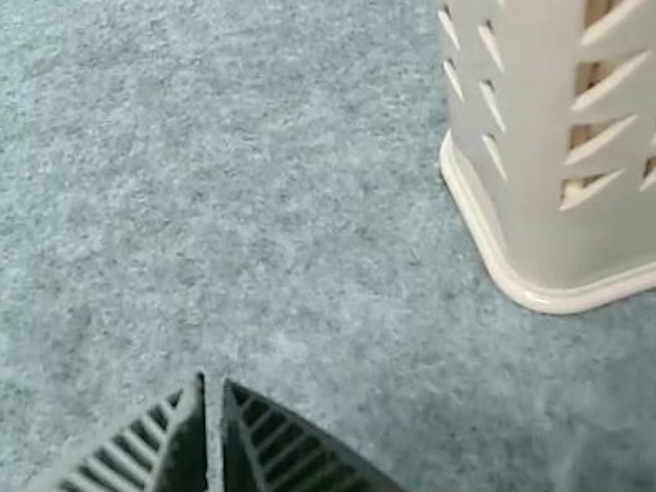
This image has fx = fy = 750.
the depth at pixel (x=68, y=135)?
about 23.4 centimetres
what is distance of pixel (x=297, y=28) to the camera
about 24.3 centimetres
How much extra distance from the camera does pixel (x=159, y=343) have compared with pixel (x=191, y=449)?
about 7.7 centimetres
